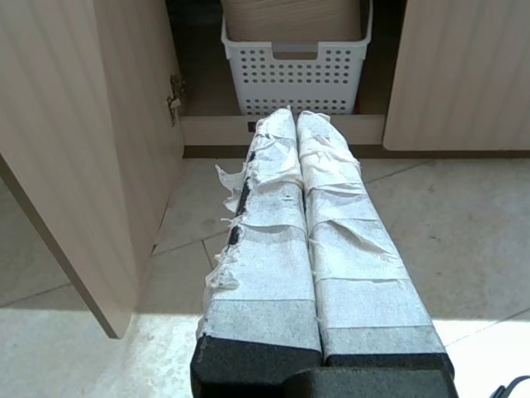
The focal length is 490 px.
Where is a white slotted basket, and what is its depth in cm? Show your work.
Pixel: (308, 83)
Endpoints: (232, 74), (370, 38)
Size in pixels = sqrt((370 - 232)^2 + (74 - 38)^2) = 143 px
Physical size: about 25.1 cm
Depth = focal length * physical size / size in pixels = 490 * 25.1 / 143 = 86.0 cm
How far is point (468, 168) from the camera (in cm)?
96.7
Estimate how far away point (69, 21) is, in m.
0.531
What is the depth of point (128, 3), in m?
0.678
